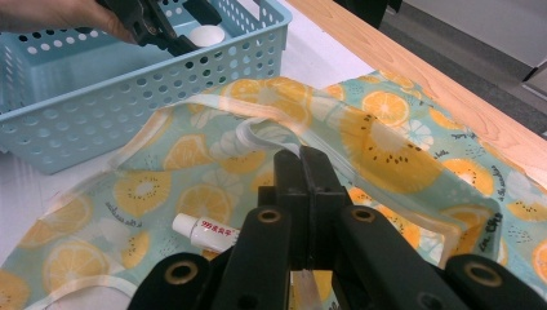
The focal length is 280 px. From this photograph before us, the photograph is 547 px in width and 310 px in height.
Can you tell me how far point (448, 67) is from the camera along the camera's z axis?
4.560 feet

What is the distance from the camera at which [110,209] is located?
0.216 m

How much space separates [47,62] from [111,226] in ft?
0.935

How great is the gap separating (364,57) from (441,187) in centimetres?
33.7

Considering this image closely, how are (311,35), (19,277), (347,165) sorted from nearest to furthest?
(347,165) < (19,277) < (311,35)

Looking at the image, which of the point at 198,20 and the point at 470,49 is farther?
the point at 470,49

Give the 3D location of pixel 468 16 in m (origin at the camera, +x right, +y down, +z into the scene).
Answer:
(0.980, -0.692, 1.389)

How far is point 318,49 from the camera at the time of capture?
0.392 meters

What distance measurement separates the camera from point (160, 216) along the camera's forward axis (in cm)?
22.5

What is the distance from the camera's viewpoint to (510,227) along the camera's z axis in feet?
0.770

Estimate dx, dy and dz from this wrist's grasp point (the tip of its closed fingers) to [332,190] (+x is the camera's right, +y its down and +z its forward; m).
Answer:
(0.008, 0.004, -0.032)

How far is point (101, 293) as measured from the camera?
0.208 metres

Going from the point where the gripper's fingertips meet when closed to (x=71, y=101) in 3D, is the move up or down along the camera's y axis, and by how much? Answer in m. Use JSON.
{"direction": "up", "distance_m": 0.049}

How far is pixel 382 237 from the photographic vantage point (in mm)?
63

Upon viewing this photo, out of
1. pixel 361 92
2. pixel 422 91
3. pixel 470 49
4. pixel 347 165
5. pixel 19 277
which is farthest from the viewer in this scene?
pixel 470 49

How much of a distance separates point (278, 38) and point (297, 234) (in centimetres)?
25.2

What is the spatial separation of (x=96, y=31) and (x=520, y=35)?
1666 millimetres

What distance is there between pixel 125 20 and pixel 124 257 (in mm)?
199

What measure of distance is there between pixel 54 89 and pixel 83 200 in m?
0.209

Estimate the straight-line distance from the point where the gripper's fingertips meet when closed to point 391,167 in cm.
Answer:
5.2

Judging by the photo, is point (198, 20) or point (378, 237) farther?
point (198, 20)

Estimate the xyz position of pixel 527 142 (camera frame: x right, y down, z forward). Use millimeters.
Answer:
(291, -14, 319)

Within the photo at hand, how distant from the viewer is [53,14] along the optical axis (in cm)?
25.9

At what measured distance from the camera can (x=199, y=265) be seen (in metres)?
0.059

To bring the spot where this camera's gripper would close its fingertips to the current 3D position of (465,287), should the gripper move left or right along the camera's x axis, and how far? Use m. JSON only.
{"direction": "right", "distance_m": 0.028}

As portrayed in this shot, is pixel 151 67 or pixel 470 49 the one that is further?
pixel 470 49

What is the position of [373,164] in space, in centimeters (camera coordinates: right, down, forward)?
(4.9, 0.5, 13.7)
